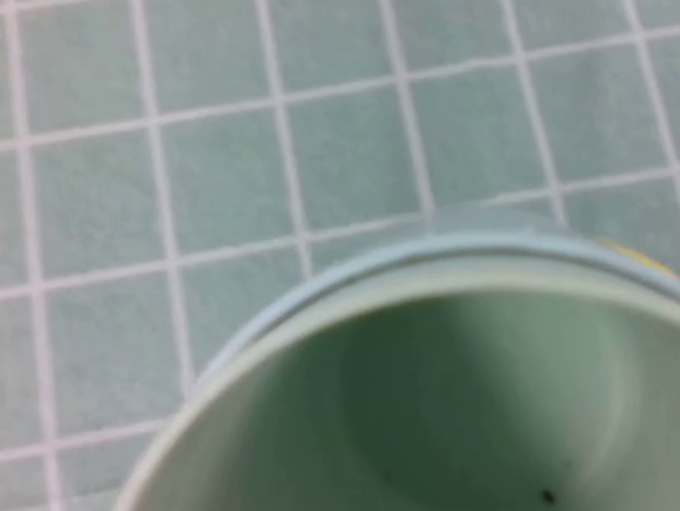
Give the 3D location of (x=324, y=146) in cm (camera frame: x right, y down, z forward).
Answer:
(-0.5, -3.5, 32.7)

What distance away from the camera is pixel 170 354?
1.010 ft

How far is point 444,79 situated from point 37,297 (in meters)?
0.146

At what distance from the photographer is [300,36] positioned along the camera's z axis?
1.114 ft

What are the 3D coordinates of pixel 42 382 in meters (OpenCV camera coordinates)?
(-0.088, 0.038, 0.306)

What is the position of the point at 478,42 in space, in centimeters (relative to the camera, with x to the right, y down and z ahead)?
(4.6, -7.2, 33.8)

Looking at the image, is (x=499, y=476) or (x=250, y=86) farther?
(x=250, y=86)

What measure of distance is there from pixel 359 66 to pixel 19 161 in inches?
4.45

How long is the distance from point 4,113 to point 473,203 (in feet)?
0.503

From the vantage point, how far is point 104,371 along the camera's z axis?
30.7 centimetres

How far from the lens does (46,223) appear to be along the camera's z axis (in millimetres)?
321

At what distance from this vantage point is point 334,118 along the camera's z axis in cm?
33.0

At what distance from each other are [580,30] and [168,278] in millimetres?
159

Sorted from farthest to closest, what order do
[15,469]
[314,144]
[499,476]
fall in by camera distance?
1. [314,144]
2. [15,469]
3. [499,476]

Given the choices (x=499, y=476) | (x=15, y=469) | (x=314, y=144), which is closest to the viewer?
(x=499, y=476)

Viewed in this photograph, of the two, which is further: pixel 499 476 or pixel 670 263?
pixel 670 263

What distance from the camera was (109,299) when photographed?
0.314 m

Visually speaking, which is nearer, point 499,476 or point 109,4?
point 499,476

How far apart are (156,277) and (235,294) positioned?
0.98 inches

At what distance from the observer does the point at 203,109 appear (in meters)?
0.332

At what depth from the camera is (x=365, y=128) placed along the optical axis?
0.329m

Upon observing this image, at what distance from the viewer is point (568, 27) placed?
339mm

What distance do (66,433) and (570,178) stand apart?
17.3cm
